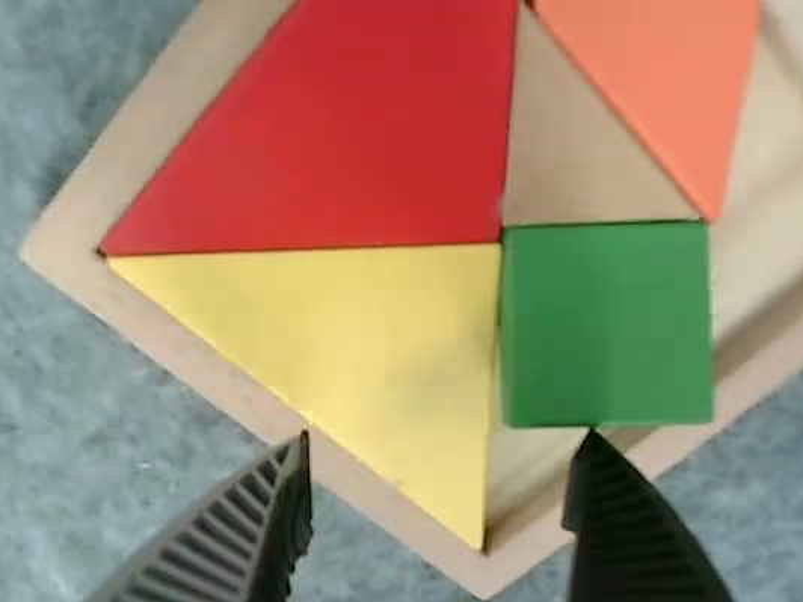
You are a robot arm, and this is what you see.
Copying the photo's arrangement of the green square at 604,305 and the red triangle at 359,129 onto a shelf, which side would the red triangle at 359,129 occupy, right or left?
left
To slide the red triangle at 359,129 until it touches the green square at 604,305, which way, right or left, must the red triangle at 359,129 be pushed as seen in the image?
right
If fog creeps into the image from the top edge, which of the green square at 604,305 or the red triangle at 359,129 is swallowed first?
the red triangle
